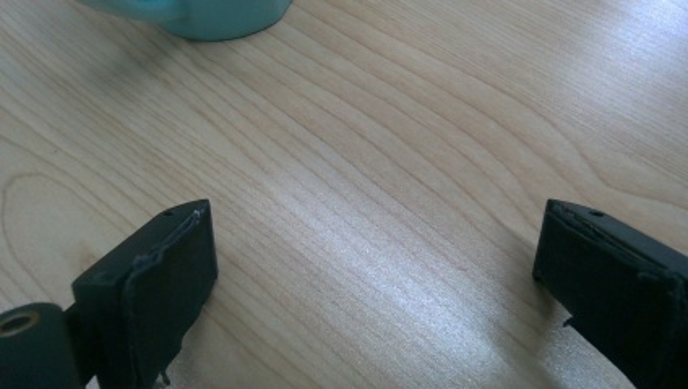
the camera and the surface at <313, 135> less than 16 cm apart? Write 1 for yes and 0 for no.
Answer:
1
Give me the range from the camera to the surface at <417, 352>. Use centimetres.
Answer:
9.0 cm
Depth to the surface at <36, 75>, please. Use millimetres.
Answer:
136 mm
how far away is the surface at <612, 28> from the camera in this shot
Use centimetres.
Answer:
14.5 cm
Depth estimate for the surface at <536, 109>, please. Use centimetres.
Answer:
12.6 cm
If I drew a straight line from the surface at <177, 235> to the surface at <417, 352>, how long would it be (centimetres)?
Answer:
6.4 cm
